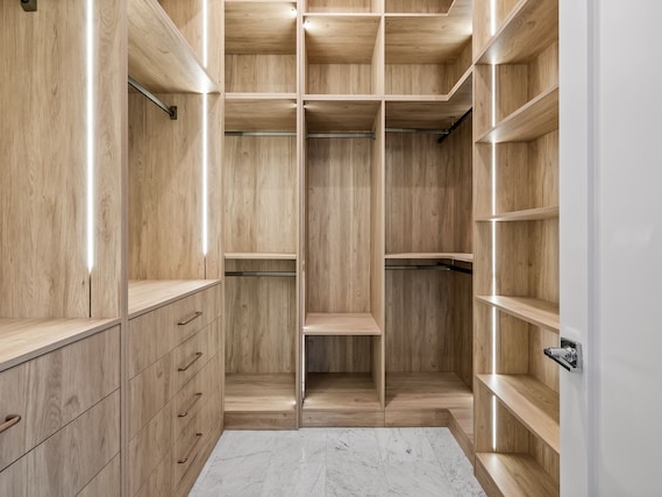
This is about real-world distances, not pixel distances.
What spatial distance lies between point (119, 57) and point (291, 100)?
1313mm

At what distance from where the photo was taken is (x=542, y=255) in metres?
1.81

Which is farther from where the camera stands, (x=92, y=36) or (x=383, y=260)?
(x=383, y=260)

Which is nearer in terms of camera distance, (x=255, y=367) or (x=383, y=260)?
(x=383, y=260)

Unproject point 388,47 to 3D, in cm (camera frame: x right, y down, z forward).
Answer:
(37, -132, 276)

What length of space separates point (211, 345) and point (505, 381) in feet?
4.71

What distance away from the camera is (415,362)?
3.05 metres

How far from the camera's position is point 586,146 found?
0.90 m

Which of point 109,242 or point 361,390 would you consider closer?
point 109,242

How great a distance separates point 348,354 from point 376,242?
958 millimetres

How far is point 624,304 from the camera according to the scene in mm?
796

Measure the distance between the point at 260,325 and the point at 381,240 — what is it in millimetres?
1163

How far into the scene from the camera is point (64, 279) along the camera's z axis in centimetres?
122

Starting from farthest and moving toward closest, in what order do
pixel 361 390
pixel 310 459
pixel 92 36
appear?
pixel 361 390 → pixel 310 459 → pixel 92 36

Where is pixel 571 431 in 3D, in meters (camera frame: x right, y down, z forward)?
(0.56, 0.42, 0.96)

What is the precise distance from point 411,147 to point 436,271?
0.92 metres

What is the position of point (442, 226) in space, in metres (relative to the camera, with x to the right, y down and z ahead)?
(0.81, -0.16, 3.03)

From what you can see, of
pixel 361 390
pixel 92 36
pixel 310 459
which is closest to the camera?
pixel 92 36

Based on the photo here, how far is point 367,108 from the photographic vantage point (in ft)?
8.47

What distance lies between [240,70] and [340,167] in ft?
3.21

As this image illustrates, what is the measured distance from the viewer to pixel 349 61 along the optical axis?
2.96 metres

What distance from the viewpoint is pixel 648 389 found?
72 centimetres

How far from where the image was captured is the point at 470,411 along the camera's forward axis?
242 centimetres
